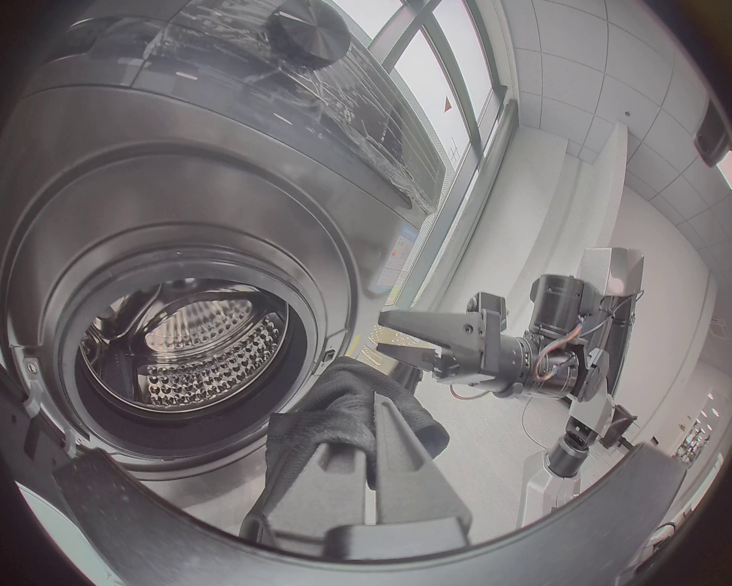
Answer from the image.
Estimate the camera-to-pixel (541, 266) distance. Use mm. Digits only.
1618
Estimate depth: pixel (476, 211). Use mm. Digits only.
1764
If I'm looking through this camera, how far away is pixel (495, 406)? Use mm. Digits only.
1132
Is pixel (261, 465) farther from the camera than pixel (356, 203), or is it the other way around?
pixel (261, 465)
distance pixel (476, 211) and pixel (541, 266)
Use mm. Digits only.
895
